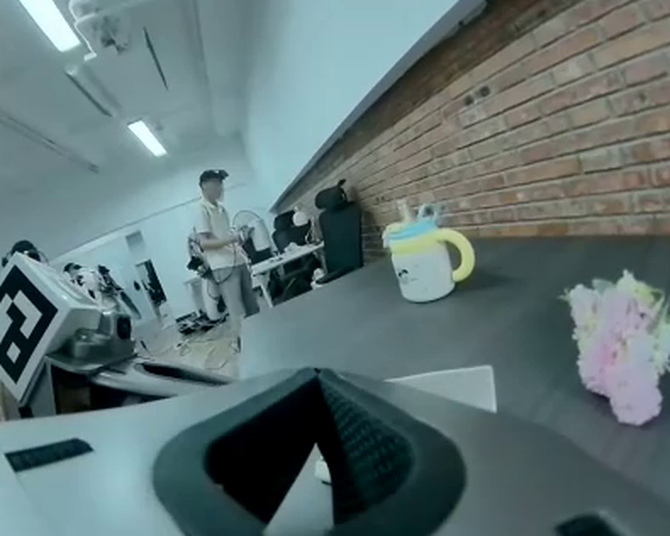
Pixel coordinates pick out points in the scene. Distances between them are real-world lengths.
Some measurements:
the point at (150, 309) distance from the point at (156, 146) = 2.99 m
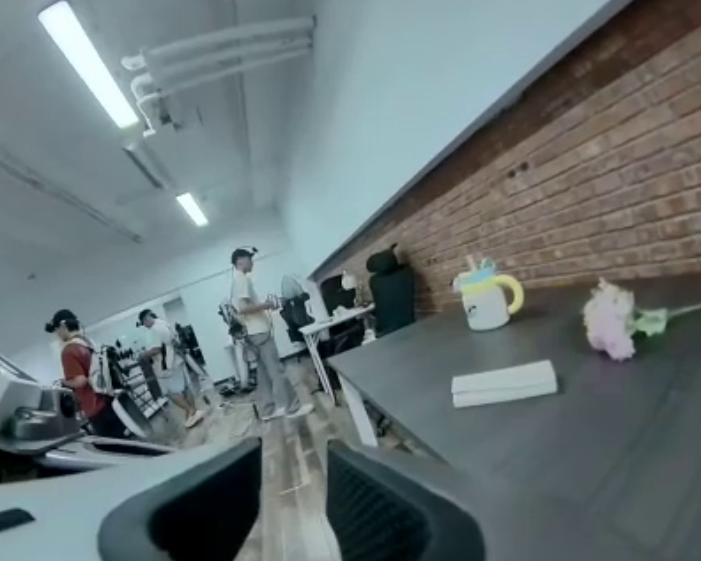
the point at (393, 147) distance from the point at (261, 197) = 3.72 m
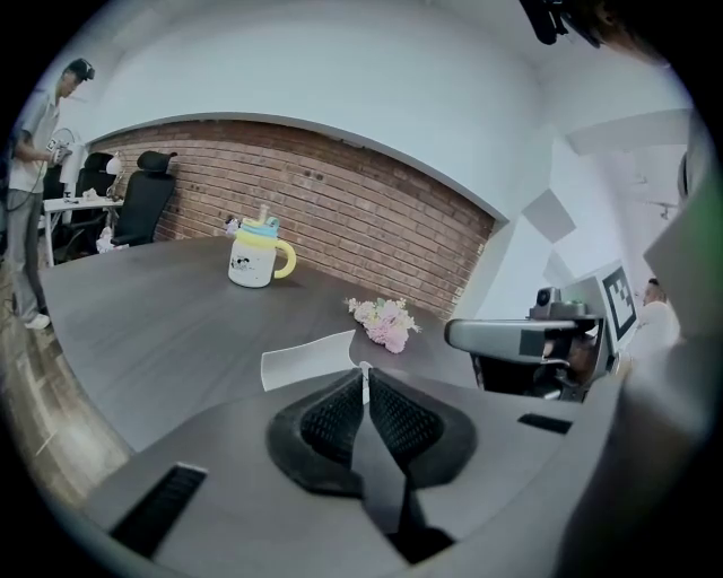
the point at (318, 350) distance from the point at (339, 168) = 0.90 m
